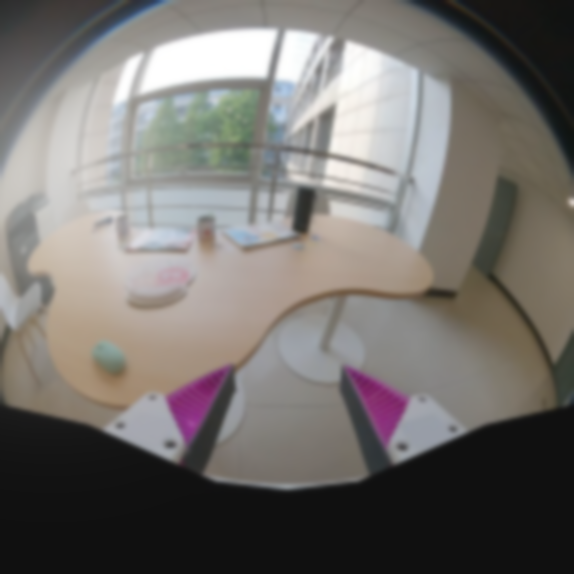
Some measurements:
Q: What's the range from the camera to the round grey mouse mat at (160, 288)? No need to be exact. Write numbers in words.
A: five hundred twenty-five millimetres
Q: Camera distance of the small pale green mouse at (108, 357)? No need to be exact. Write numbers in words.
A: three hundred nine millimetres
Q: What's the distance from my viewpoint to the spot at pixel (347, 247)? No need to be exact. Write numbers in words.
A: nine hundred fifty-six millimetres
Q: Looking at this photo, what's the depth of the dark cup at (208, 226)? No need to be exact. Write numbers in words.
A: seven hundred eighty-eight millimetres
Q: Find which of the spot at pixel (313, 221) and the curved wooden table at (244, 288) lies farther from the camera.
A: the spot at pixel (313, 221)
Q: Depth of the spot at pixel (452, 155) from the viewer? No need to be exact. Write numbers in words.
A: one thousand three hundred twenty-three millimetres
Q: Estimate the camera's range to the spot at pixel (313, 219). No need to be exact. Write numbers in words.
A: one thousand two hundred twenty-four millimetres
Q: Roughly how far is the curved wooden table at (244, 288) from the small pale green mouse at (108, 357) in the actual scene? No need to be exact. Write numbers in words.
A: three hundred ninety-nine millimetres
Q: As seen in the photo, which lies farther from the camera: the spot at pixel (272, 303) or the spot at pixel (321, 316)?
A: the spot at pixel (321, 316)
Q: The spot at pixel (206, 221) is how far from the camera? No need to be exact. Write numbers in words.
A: seven hundred seventy-eight millimetres
